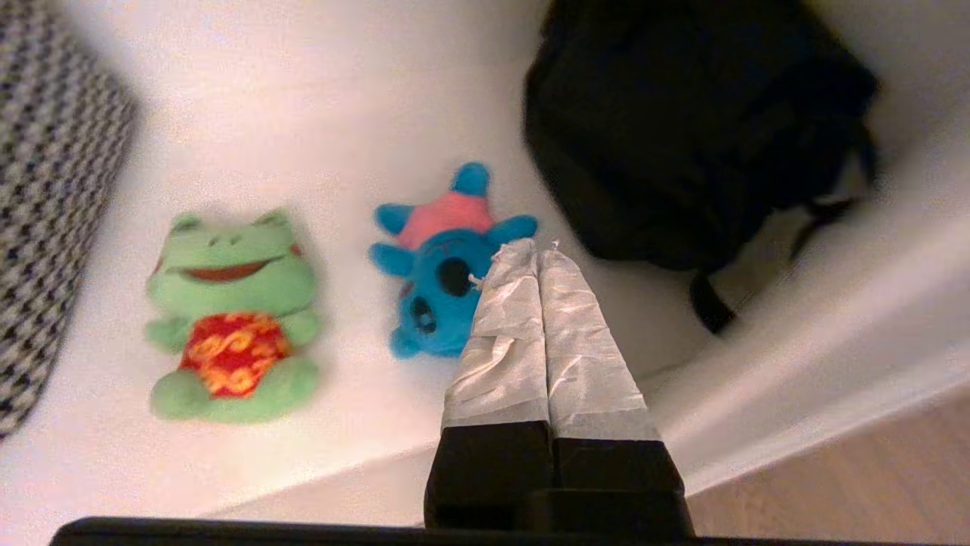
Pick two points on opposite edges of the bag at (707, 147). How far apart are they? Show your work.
Actual size ≈ 32.1 cm
Edge pixels: (529, 147), (873, 147)
Size in the image = 873 - 529 = 344 px
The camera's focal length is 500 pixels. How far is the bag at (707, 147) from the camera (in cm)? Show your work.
Distance from the camera = focal length * actual size / size in the image = 500 * 32.1 / 344 = 46.7 cm
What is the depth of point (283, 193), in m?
0.535
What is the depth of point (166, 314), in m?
0.440
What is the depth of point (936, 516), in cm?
91.3
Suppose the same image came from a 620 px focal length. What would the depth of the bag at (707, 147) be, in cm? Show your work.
Distance from the camera = focal length * actual size / size in the image = 620 * 32.1 / 344 = 57.9 cm
